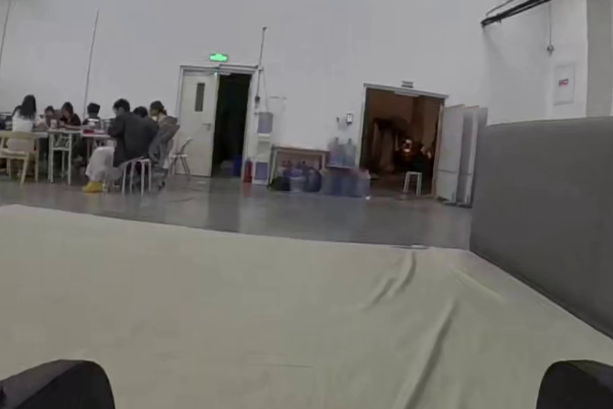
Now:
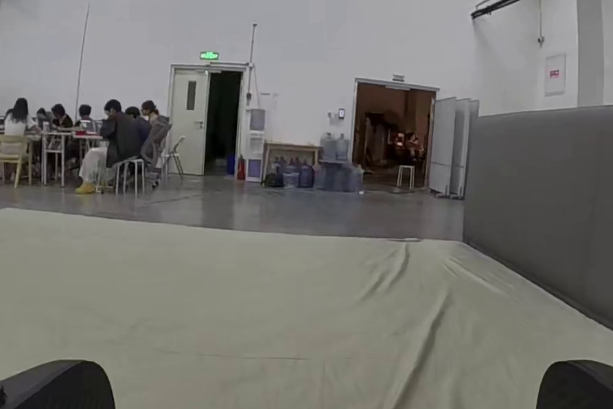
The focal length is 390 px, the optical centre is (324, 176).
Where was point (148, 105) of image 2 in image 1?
[156, 105]
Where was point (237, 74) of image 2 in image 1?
[246, 77]
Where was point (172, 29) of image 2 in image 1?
[182, 31]
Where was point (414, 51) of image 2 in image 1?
[423, 57]
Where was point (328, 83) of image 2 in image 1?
[337, 88]
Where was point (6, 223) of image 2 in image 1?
[11, 219]
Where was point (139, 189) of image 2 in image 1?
[145, 189]
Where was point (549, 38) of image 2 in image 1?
[559, 47]
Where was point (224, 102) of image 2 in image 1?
[232, 105]
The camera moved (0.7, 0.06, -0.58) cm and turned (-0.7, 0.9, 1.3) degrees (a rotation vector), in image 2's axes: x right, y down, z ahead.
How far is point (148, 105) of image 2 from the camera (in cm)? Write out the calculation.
In image 1: (156, 105)
Lens distortion: too large to triangulate
Estimated depth ~ 545.0 cm
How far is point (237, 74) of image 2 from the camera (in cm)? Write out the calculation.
In image 1: (246, 77)
Lens distortion: small
Corrected for the turn = (246, 77) rotated by (0.7, -0.9, -1.3) degrees = (237, 73)
Parallax in y = 73 - 74 = -1 px, too small to triangulate
Estimated depth ~ 707.3 cm
